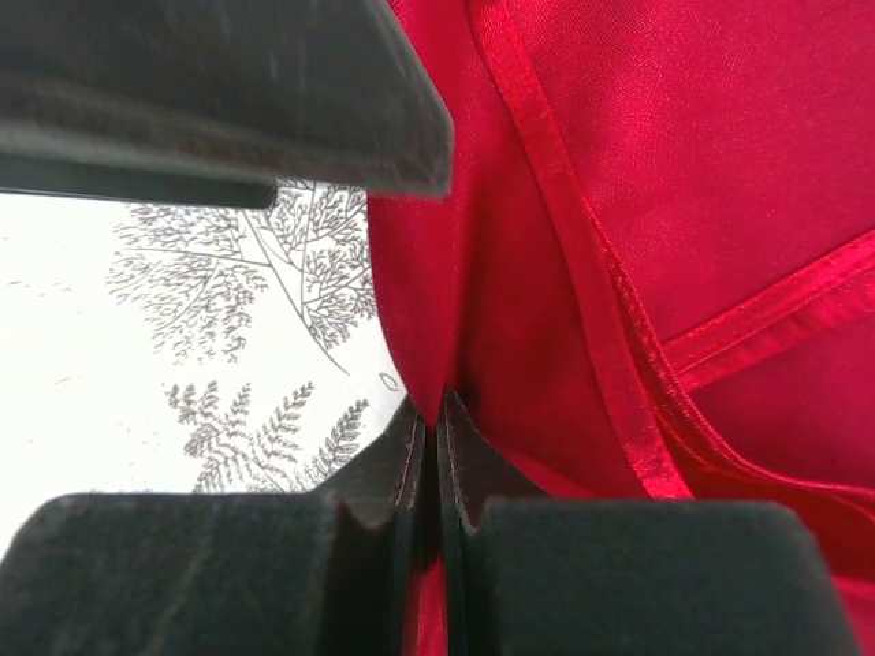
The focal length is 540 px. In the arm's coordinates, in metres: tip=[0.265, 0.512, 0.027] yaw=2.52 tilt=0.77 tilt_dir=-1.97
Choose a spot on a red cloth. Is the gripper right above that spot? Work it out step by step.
Red cloth: at (636, 286)
Where the gripper would land: (436, 398)
Error right in the image ≈ 0.053 m
Error up in the image ≈ 0.033 m
Image right, in the arm's axes = (cos(yaw), sin(yaw)) = (cos(2.52), sin(2.52)) = (-0.813, 0.582)
Image up, in the arm's axes = (-sin(yaw), cos(yaw)) = (-0.582, -0.813)
Move = error right × image right + error up × image up = 0.053 × (-0.813, 0.582) + 0.033 × (-0.582, -0.813) = (-0.062, 0.004) m
New position = tip + move = (0.265, 0.512) + (-0.062, 0.004) = (0.203, 0.516) m
Distance to move = √((-0.062)² + 0.004²) = 0.062 m
Lined up (within 0.02 m)? 0.062 ≥ 0.02, so no
